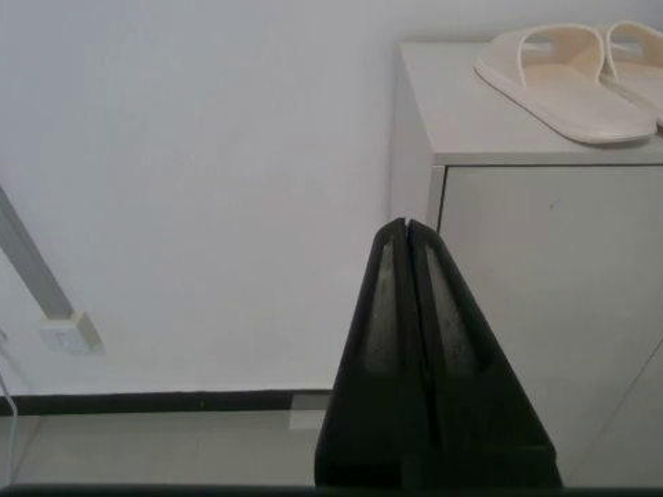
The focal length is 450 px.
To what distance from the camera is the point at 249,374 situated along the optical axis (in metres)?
0.971

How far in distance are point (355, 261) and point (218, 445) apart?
1.788 ft

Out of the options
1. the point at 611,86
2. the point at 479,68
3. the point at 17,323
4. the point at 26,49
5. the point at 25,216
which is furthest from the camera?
the point at 17,323

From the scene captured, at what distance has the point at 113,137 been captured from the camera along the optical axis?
2.141 ft

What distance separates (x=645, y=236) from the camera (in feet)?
1.211

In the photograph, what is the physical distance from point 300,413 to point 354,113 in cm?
70.3

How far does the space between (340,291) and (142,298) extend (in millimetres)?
358

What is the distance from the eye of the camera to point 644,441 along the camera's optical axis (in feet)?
1.982

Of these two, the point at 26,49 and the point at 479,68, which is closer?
the point at 479,68

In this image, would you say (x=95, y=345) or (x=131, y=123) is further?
(x=95, y=345)

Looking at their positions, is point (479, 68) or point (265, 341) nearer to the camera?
point (479, 68)

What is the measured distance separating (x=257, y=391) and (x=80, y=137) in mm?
612

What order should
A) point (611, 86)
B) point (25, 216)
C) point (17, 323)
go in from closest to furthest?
point (611, 86), point (25, 216), point (17, 323)

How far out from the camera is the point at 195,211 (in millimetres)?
723

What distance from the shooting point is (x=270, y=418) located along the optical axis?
102.2 centimetres

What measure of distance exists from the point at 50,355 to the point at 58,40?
25.02 inches

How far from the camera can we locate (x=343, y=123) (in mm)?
629

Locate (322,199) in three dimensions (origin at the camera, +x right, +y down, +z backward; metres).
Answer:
(-0.014, -0.076, -0.700)

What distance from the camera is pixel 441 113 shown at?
1.218 feet

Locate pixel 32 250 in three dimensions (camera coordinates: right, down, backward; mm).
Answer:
(-489, 4, -769)

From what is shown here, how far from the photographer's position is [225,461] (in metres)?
0.965

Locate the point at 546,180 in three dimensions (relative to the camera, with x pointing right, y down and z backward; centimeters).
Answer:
(16.5, -5.3, -33.2)

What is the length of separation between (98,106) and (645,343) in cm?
74.3
